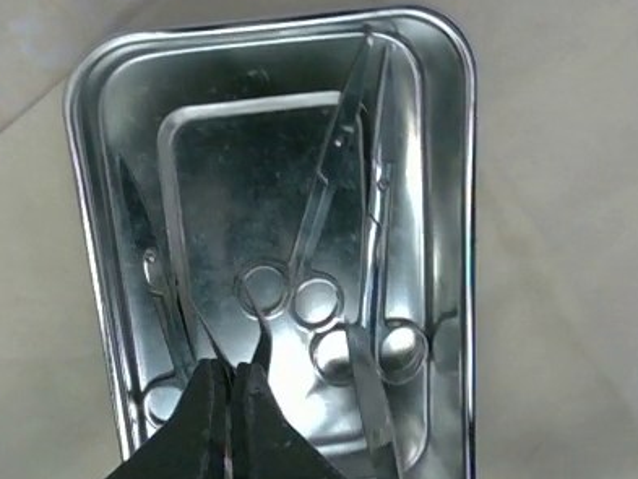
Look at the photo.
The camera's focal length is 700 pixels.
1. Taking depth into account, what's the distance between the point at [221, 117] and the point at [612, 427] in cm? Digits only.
26.4
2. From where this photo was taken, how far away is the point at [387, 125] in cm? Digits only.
32.3
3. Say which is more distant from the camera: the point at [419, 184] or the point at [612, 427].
point at [612, 427]
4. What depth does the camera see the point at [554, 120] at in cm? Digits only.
34.3
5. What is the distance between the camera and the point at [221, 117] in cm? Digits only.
31.2
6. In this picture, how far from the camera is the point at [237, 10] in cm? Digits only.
30.4
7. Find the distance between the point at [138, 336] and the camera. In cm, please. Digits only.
32.6
